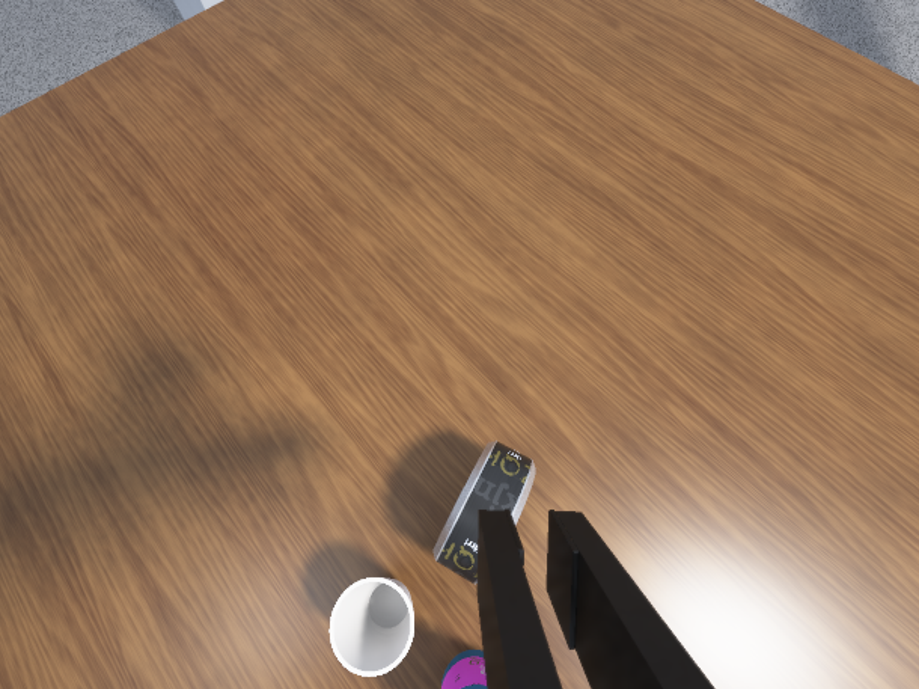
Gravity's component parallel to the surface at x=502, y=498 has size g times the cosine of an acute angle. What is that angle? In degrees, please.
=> About 79°.
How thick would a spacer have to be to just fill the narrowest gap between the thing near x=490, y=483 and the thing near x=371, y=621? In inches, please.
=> About 1.0 inches.
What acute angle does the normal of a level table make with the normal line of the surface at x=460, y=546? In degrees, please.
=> About 38°.
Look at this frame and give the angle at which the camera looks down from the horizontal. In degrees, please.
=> About 67°.
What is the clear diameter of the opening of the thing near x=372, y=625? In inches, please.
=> About 1.7 inches.
